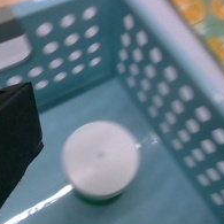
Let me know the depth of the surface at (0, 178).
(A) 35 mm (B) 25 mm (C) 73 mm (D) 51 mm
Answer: (C)
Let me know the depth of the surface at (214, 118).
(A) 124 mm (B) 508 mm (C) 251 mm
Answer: (A)
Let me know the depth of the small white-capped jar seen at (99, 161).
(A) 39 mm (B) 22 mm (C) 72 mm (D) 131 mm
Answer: (D)
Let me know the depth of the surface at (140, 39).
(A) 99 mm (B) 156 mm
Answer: (B)
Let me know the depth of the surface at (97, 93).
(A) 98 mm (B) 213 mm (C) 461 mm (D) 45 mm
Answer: (B)
